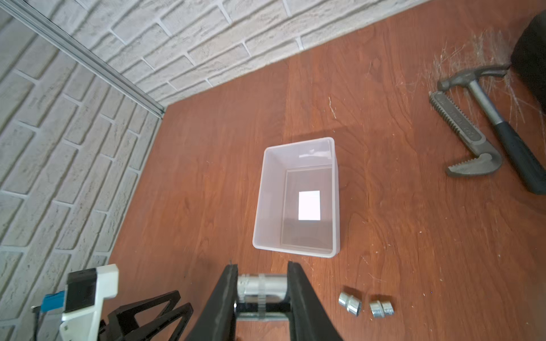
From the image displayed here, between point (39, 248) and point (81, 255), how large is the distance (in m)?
0.095

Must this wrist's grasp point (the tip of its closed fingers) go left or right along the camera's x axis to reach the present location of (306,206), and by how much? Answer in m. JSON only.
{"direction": "right", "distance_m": 0.070}

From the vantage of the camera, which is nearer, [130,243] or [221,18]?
[221,18]

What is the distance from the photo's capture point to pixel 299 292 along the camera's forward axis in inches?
2.52

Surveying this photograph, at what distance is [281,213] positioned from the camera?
0.333 m

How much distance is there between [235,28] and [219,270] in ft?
1.740

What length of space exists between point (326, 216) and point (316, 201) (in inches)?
1.13

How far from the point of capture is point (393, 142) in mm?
293

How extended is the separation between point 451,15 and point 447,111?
0.662 feet

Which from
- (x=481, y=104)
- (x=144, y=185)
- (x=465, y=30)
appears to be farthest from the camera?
(x=144, y=185)

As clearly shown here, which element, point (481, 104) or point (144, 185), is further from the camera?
point (144, 185)

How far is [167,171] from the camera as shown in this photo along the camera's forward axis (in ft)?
1.956

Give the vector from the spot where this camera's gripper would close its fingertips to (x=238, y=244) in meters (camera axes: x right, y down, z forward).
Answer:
(-0.050, 0.085, 0.268)

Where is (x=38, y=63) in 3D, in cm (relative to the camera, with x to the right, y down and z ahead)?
(-64.8, -27.9, 54.7)

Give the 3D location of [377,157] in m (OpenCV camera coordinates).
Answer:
(0.176, -0.014, 0.296)

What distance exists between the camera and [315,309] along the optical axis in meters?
0.057

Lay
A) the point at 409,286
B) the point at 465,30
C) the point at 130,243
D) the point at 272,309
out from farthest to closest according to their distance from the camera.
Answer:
the point at 130,243
the point at 465,30
the point at 409,286
the point at 272,309

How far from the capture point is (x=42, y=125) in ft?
1.776

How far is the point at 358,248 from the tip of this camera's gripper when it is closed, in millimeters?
217

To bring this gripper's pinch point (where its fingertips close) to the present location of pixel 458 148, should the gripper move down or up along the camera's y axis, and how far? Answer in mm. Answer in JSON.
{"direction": "up", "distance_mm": 74}

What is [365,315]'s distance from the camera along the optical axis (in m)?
0.232

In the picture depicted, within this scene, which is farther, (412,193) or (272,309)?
(412,193)

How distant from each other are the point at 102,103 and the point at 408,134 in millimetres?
891

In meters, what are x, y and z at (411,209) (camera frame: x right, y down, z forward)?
(0.194, 0.051, 0.250)

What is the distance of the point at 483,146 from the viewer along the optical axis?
0.228 meters

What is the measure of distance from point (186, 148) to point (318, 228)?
46.1 centimetres

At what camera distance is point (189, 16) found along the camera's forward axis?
0.485 m
